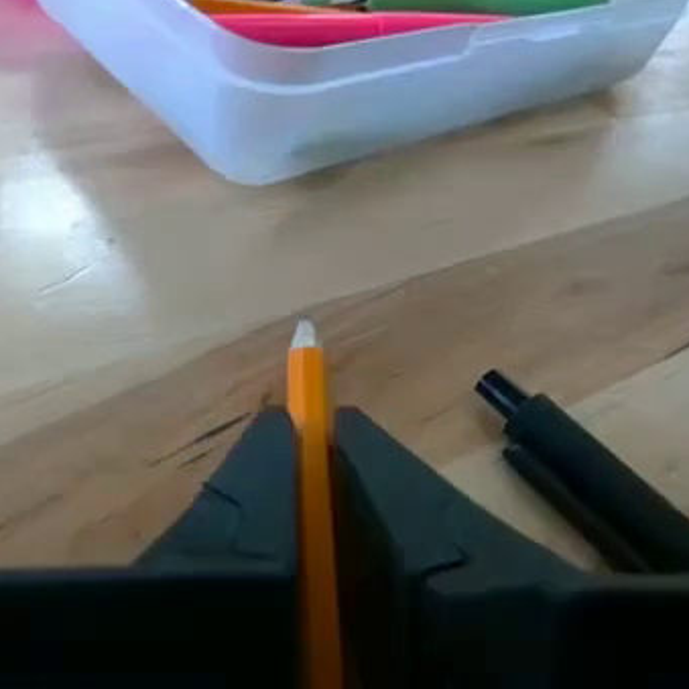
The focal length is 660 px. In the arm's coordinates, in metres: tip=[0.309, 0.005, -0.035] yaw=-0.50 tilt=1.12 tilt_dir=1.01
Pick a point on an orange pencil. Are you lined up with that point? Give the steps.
Orange pencil: pixel (309, 403)
Going straight down, the gripper lands at: (281, 566)
Gap right in the picture ≈ -0.003 m
Gap up in the picture ≈ -0.001 m
Picture right, in the arm's axes = (cos(yaw), sin(yaw)) = (cos(-0.50), sin(-0.50)) = (0.878, -0.479)
Picture up, in the arm's axes = (-sin(yaw), cos(yaw)) = (0.479, 0.878)
Move = gap right * picture right + gap up * picture up = -0.003 * (0.878, -0.479) + (-0.001) * (0.479, 0.878) = (-0.003, 0.001) m
Goal = tip + move = (0.309, 0.005) + (-0.003, 0.001) = (0.306, 0.006) m
Distance to move = sqrt((-0.003)^2 + 0.001^2) = 0.003 m
Lined up (within 0.02 m)? 0.003 < 0.02, so yes
